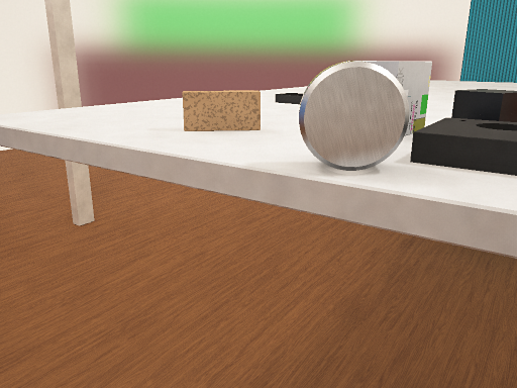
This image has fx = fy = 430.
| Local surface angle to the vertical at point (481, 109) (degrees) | 0 |
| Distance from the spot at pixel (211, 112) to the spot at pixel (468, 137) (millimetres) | 300 |
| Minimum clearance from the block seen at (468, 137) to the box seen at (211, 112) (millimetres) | 209 |
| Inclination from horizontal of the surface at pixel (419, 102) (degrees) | 90 |
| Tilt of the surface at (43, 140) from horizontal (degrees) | 90 |
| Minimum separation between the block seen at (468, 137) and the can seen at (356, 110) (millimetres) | 20 |
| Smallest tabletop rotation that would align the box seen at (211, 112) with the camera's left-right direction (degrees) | 7 |
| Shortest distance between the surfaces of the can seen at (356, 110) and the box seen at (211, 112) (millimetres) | 179 |
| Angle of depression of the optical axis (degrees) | 17 |
